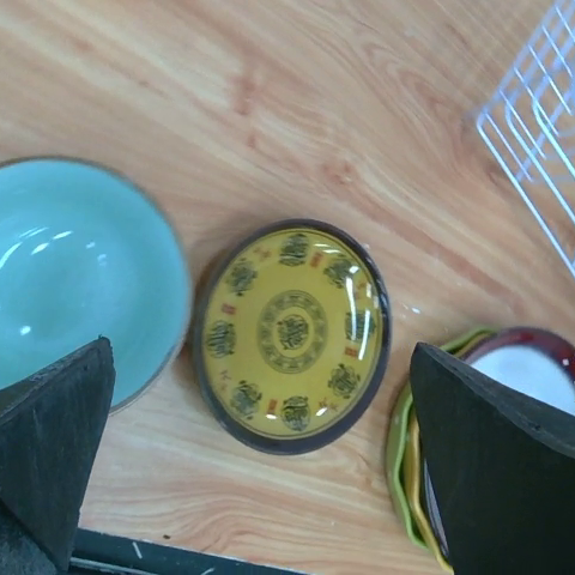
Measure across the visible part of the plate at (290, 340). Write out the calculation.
Physical span: about 15.0 cm
Opposite edges: (291, 221), (291, 453)
Span in pixels = 453 - 221 = 232 px
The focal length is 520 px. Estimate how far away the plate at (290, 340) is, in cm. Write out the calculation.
Depth = focal length * physical span / span in pixels = 520 * 15.0 / 232 = 33.6 cm
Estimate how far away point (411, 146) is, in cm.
40.7
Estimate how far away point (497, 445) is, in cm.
9.4
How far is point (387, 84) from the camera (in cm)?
39.5
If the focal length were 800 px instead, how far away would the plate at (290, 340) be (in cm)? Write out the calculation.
Depth = focal length * physical span / span in pixels = 800 * 15.0 / 232 = 51.7 cm
